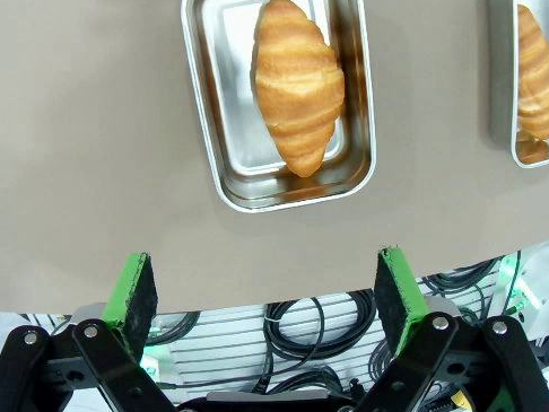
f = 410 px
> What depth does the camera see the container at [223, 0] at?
approx. 315 millimetres
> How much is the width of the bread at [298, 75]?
approx. 67 millimetres
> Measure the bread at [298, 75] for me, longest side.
approx. 136 millimetres
